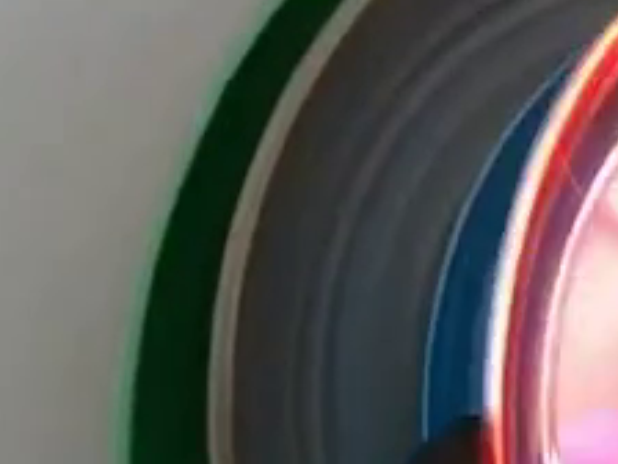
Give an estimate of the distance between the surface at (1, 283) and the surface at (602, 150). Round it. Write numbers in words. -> Four inches.
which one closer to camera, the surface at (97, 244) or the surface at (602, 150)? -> The surface at (602, 150).
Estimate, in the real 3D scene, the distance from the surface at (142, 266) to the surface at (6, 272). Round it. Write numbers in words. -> One inch.
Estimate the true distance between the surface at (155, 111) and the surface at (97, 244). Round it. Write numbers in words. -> One inch.
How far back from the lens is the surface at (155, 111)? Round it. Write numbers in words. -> Seven inches.
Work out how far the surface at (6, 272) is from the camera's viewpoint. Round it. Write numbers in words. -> Seven inches.
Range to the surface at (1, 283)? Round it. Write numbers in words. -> Seven inches.
